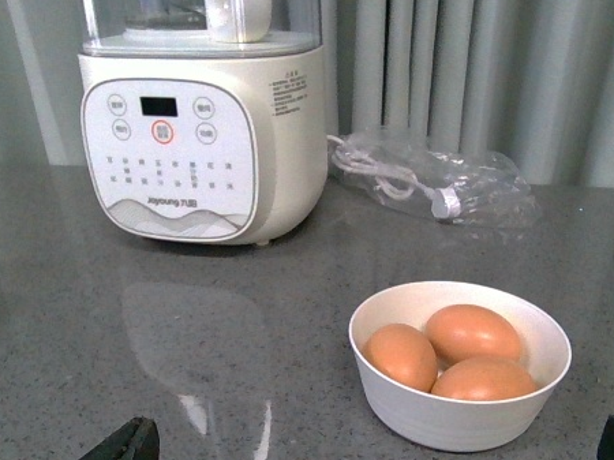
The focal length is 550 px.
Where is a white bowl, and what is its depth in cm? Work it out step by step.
Pixel: (442, 423)
Edges: (358, 366), (568, 366)
Apparent size = 568 − 358 = 210 px
Real size ≈ 10.8 cm
Distance from the camera = focal length × real size / apparent size = 550 × 10.8 / 210 = 28.3 cm
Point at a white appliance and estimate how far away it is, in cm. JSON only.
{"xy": [203, 66], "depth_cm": 40.1}
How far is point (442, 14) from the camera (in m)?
0.60
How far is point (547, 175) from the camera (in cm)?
68.2
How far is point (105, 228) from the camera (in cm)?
55.5
